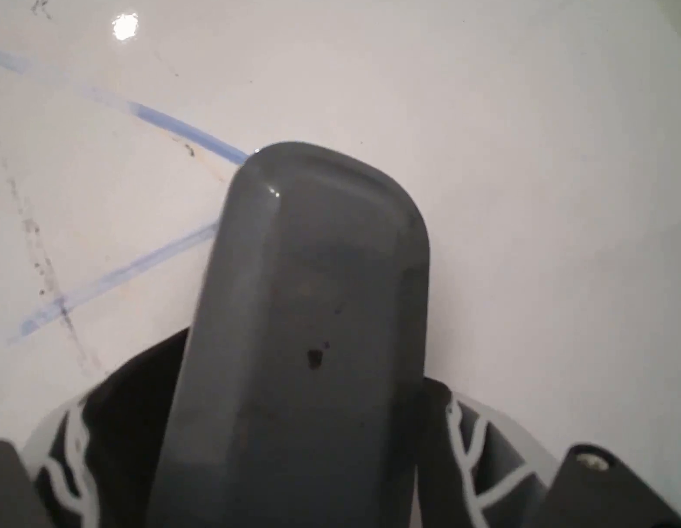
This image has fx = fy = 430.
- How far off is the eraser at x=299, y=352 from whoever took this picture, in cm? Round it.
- Around 9 cm.
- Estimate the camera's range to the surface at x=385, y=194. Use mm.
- Around 111 mm.
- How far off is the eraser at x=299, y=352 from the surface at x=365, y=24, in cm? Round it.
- Around 14 cm.
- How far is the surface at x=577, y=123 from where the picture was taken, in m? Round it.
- Around 0.21 m.
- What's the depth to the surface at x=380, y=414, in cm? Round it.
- Around 10 cm.
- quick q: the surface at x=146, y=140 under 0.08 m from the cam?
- No.
